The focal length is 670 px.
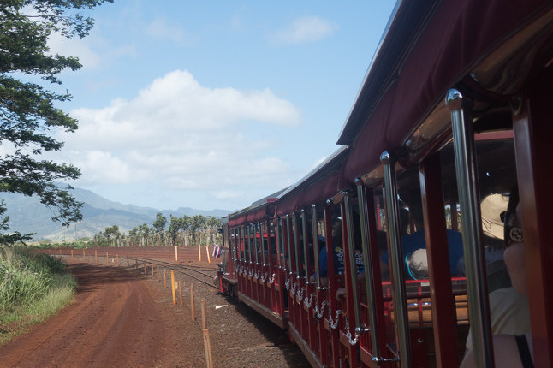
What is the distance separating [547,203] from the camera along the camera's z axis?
1520 mm

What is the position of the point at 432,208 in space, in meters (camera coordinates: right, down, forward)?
(0.53, 0.09, 2.48)

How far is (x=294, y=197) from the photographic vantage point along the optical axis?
833cm

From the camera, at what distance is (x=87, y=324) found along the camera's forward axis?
15.2 m

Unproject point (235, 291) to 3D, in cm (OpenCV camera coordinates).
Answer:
(-115, 300, 1865)

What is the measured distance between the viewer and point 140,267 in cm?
3874

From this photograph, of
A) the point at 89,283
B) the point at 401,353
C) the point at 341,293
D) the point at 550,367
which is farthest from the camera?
the point at 89,283

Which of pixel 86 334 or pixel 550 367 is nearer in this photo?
pixel 550 367

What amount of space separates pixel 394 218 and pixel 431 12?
0.87 m

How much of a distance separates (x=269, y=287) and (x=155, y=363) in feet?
8.04

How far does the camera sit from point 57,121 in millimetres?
23408

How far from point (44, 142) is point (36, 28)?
4.55 metres

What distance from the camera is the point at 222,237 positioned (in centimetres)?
2231

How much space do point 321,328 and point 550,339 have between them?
592 cm

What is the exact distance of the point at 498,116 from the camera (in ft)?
7.52

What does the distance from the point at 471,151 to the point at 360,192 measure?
2276mm

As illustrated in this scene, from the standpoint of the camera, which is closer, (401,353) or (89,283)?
(401,353)

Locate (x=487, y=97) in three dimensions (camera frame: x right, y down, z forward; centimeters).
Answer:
(47, -19, 165)

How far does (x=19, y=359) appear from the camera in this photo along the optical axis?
10731 mm

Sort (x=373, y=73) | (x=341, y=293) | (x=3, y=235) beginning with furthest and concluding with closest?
(x=3, y=235)
(x=341, y=293)
(x=373, y=73)

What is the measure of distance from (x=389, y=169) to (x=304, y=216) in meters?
5.22

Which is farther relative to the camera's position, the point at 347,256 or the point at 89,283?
the point at 89,283

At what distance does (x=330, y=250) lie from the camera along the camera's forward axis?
248 inches
